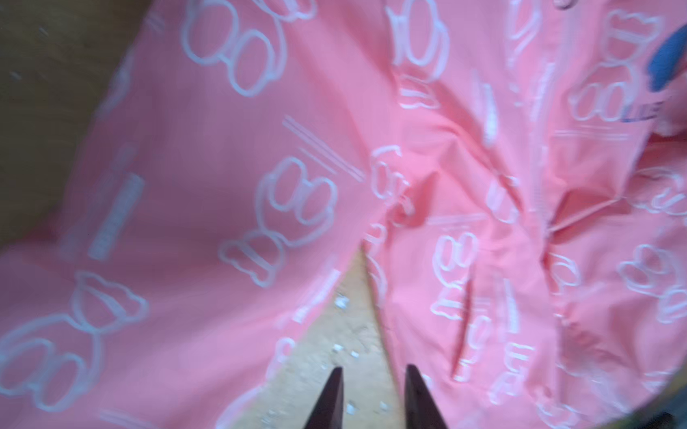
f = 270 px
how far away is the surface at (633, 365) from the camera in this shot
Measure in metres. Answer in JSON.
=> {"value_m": 0.227}
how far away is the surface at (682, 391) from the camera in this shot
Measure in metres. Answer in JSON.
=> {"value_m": 0.371}
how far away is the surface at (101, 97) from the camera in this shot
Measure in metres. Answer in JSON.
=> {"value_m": 0.160}
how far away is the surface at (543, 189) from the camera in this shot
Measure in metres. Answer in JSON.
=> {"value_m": 0.222}
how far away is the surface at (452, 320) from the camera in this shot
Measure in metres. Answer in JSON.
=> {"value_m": 0.204}
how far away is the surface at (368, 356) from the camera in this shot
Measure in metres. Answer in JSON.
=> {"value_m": 0.207}
